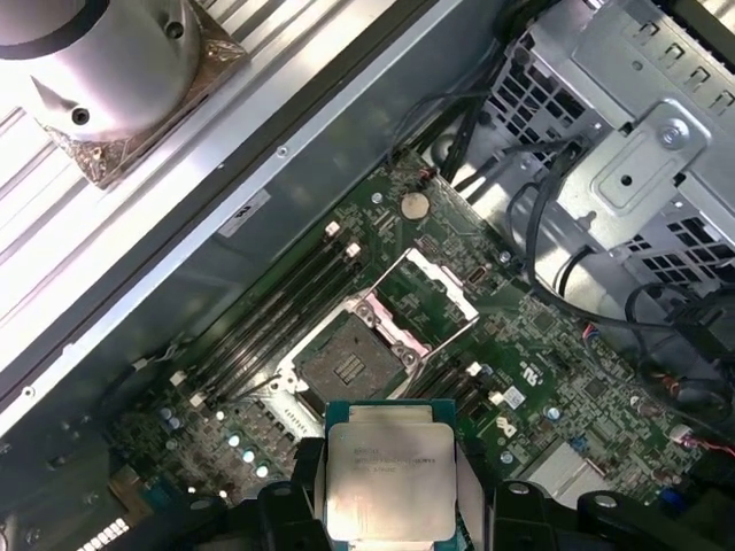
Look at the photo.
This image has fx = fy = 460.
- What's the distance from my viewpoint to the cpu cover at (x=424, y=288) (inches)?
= 12.8
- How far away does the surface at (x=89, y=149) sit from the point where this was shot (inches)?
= 13.8
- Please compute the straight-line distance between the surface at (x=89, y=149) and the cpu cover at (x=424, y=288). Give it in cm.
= 27.9
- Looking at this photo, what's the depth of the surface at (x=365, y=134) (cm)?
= 25.9
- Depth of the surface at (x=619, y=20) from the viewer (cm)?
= 25.3
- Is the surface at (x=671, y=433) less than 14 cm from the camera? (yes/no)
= no
